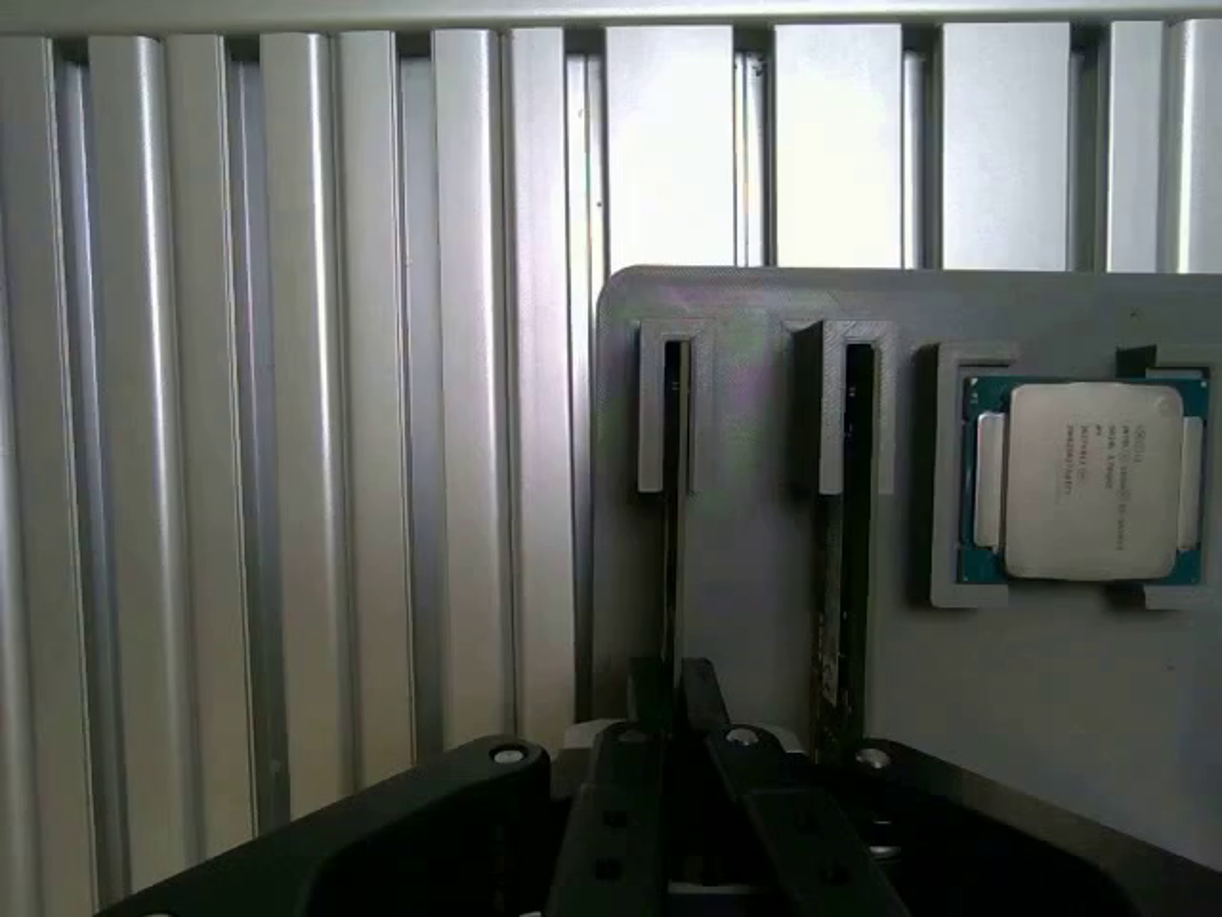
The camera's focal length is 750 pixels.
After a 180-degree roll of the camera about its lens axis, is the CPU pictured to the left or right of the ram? Left
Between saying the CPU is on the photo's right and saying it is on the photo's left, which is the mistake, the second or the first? The second
